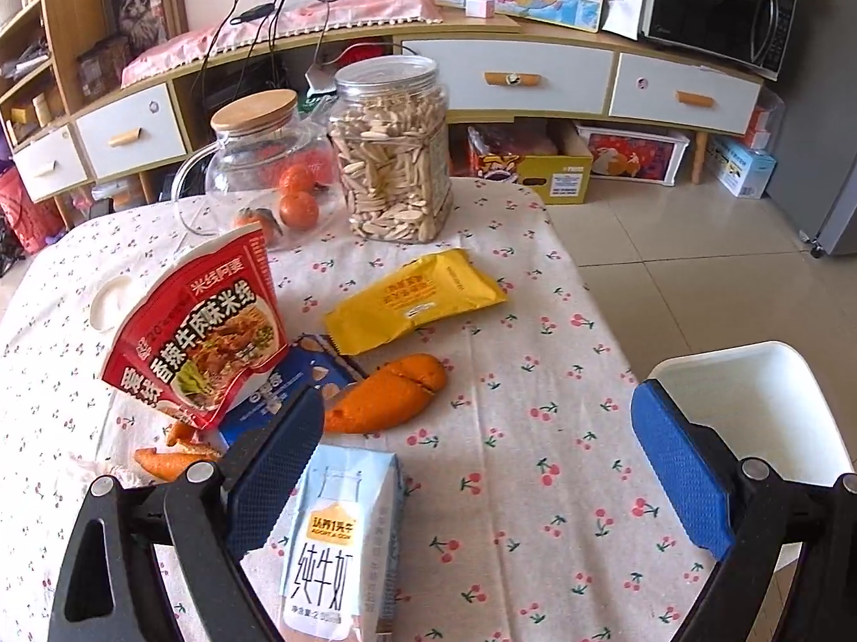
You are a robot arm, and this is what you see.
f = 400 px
The vertical direction in the picture that takes the cherry-print cloth at (x=549, y=565) to the yellow snack pack is up.
With the cherry-print cloth at (x=549, y=565) as reference, camera depth of the yellow snack pack: farther.
The side of the image the cherry-print cloth at (x=549, y=565) must move toward to reach the white trash bin at (x=762, y=398) is the right.
Carrying the yellow snack pack to the white trash bin at (x=762, y=398) means a horizontal move to the right in the frame.
the cherry-print cloth at (x=549, y=565) is the destination; in depth from the camera, the white trash bin at (x=762, y=398) goes closer
the on-screen vertical direction for getting the white trash bin at (x=762, y=398) to the cherry-print cloth at (x=549, y=565) is down
